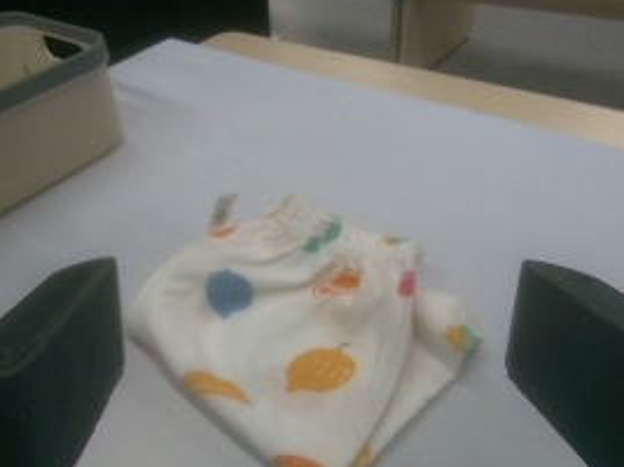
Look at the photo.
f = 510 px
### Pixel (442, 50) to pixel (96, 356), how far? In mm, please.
2201

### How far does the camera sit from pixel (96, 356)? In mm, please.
80

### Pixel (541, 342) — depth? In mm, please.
92

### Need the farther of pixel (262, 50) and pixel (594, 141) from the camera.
pixel (262, 50)

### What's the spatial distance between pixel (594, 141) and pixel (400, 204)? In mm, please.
195

